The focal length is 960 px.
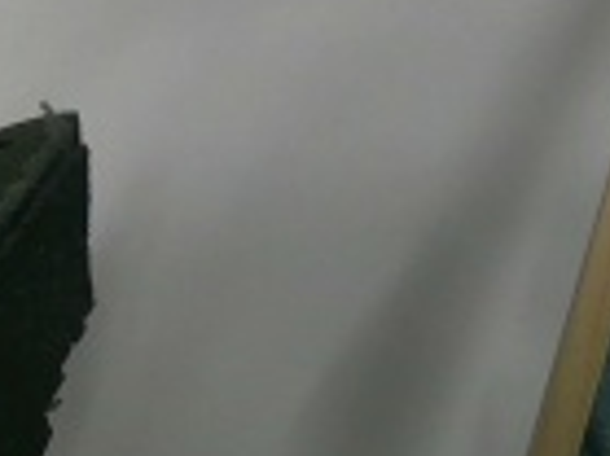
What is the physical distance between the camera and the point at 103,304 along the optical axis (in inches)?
6.07

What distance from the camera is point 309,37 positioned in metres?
0.179

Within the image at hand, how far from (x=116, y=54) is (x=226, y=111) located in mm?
27

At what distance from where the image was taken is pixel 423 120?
0.166 meters

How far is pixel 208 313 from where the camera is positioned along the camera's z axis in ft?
0.496

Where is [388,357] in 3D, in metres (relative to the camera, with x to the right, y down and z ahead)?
(0.012, 0.019, 0.144)

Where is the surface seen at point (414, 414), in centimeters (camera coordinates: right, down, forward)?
(1.6, 2.6, 14.0)

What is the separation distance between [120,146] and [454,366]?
0.070 metres

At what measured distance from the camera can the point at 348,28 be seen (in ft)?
0.589

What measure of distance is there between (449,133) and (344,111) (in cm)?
1.9

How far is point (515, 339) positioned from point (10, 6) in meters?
0.120

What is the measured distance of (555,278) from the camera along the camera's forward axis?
148 millimetres

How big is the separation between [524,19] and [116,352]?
0.312ft

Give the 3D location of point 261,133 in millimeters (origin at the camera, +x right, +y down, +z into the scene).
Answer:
(-8, -17, 168)

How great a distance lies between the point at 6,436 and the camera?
8.2 cm

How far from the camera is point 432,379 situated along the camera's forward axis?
5.60 inches

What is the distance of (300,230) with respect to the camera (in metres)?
0.157

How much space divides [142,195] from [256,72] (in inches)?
1.27
